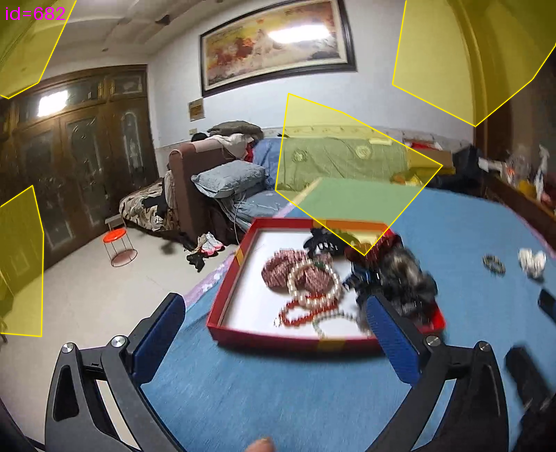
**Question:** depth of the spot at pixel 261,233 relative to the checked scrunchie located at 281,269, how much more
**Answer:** 0.15m.

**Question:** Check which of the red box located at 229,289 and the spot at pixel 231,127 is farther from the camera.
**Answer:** The spot at pixel 231,127.

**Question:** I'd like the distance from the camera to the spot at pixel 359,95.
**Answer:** 1.57m.

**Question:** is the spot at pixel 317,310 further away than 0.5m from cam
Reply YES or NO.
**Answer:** NO.

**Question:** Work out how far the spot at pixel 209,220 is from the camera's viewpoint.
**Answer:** 1.91m.

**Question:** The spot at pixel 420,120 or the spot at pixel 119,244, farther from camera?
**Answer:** The spot at pixel 119,244.

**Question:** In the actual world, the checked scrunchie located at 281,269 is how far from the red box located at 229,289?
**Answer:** 0.07m.

